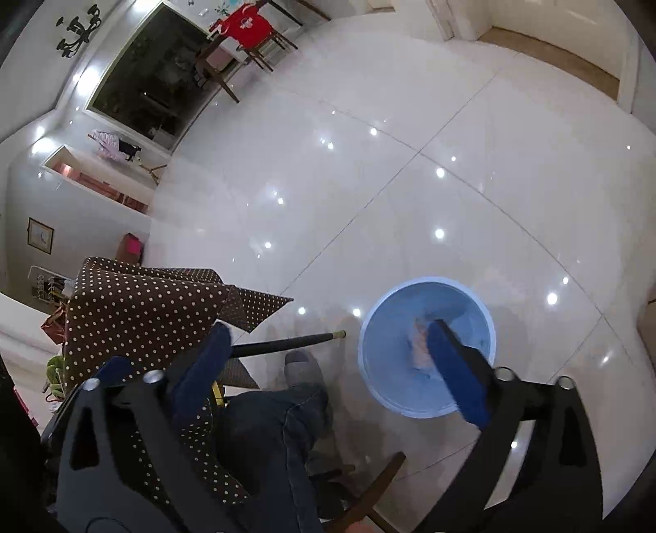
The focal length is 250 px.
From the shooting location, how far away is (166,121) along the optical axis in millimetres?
3987

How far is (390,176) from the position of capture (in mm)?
876

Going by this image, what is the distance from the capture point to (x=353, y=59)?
1.321 m

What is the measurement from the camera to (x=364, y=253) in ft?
2.771

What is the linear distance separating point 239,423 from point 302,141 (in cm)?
130.2

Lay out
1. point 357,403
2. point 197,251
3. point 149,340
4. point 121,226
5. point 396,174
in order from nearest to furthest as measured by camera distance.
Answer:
point 149,340
point 357,403
point 396,174
point 197,251
point 121,226

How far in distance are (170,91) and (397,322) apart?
577.9cm

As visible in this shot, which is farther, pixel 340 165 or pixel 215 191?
pixel 215 191

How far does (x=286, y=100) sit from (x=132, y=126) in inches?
157.07

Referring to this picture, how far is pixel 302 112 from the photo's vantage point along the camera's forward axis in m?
1.395

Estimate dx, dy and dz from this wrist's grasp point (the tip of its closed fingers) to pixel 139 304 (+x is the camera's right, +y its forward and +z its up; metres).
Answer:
(-0.213, 0.094, -0.018)

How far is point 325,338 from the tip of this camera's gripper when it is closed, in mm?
599

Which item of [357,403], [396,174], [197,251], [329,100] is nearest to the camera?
[357,403]

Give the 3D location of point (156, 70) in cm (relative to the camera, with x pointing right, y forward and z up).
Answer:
(-338.2, 308.2, 364.5)

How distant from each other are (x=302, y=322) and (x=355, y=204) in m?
0.473

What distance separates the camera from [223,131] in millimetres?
2186

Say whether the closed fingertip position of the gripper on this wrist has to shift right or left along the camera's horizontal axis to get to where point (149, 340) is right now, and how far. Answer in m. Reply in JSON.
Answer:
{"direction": "left", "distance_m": 0.203}

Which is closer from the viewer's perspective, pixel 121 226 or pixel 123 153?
pixel 121 226

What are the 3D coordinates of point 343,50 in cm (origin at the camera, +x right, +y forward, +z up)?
(11.1, 145.6, 155.4)

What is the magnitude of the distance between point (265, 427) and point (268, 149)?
1.510m

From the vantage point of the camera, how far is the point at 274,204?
1.220 metres

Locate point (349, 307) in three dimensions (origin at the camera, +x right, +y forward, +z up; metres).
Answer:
(0.066, 0.812, -0.166)

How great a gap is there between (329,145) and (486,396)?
120.5cm

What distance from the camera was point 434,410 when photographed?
32.2 cm

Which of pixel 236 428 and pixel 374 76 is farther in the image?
pixel 374 76

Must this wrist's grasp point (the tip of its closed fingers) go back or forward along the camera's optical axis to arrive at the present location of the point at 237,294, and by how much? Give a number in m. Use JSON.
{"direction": "forward", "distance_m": 0.194}

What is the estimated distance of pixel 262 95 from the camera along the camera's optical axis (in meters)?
1.935
